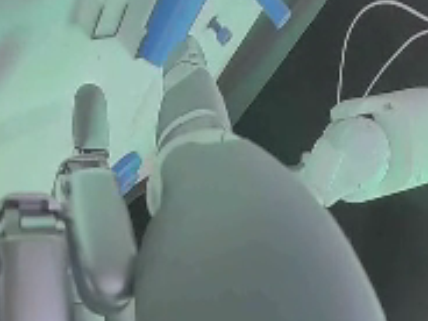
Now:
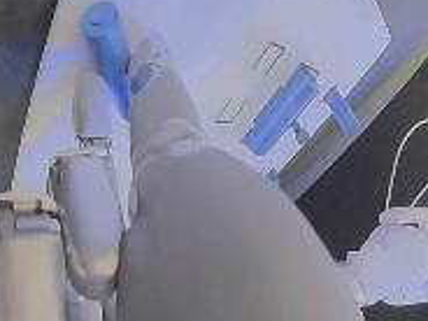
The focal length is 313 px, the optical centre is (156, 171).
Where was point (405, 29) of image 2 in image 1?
out of view
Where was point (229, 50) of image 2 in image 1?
out of view
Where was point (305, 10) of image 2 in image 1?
out of view
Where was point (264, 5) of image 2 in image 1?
out of view
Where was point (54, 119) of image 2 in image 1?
out of view
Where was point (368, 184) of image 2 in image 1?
[317, 79]
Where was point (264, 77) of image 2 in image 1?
out of view
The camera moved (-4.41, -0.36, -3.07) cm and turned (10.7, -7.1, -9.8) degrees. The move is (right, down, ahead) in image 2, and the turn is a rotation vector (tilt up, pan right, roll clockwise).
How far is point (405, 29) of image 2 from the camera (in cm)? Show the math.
Match in image 1: out of view, so can't triangulate
Depth by eye ≈ 32.2 cm
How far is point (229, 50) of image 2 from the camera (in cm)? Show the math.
Match in image 1: out of view, so can't triangulate
Depth by eye ≈ 16.9 cm
